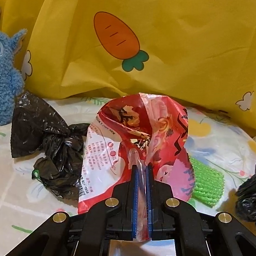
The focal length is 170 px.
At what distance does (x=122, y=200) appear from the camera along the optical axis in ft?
0.271

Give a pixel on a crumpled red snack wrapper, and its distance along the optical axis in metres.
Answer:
(144,129), 0.158 metres

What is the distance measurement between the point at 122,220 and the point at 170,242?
0.407 ft

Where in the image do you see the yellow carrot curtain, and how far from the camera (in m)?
[171, 35], 0.316 m

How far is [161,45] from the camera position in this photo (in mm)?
339

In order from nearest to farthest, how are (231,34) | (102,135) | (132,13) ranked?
(102,135)
(231,34)
(132,13)

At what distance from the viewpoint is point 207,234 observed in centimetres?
6.2

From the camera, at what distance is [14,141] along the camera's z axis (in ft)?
0.619

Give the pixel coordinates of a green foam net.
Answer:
(205, 182)

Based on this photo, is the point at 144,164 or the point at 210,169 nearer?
the point at 144,164

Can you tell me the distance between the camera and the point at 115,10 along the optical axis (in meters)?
0.303

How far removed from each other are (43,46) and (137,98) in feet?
0.750

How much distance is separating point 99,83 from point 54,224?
1.091 ft

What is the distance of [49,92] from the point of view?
31.2 centimetres

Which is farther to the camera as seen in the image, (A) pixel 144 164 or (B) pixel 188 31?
(B) pixel 188 31

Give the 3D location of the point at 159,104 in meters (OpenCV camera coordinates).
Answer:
(0.029, -0.022, 0.154)

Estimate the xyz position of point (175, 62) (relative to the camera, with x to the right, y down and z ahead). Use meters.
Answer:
(0.104, -0.147, 0.346)

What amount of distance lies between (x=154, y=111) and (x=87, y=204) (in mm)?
103

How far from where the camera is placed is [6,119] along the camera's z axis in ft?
0.810

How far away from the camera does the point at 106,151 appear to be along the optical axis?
157 millimetres
